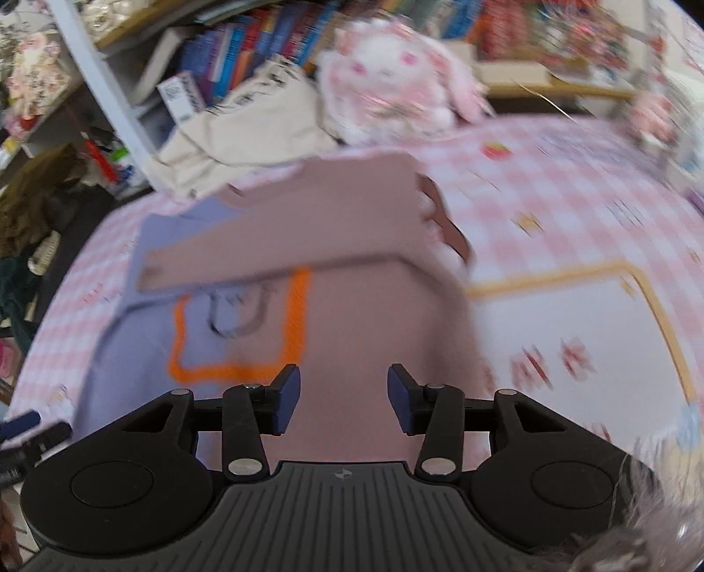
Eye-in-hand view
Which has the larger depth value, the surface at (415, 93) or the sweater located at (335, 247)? The surface at (415, 93) is further away.
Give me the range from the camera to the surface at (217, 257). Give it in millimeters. Looks like 316 mm.
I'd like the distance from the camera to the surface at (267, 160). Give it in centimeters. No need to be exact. Close to 44 cm.
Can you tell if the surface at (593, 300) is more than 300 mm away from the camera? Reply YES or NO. NO.
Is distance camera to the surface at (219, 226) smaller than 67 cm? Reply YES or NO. YES.
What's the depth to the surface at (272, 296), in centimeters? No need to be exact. Approximately 27 cm.
